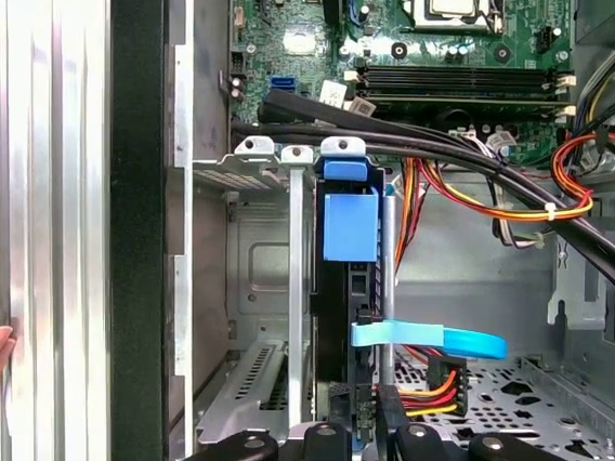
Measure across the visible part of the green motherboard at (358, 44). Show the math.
Actual size ≈ 24.3 cm
Endpoints: (232, 44), (570, 44)
Size in pixels = 570 - 232 = 338 px
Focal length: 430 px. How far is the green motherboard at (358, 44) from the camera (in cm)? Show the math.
Depth = focal length * actual size / size in pixels = 430 * 24.3 / 338 = 30.9 cm
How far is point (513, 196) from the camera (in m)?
0.251
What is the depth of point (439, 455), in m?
0.095
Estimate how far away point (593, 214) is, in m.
0.282
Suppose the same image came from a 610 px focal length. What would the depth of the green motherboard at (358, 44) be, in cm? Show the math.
Depth = focal length * actual size / size in pixels = 610 * 24.3 / 338 = 43.9 cm
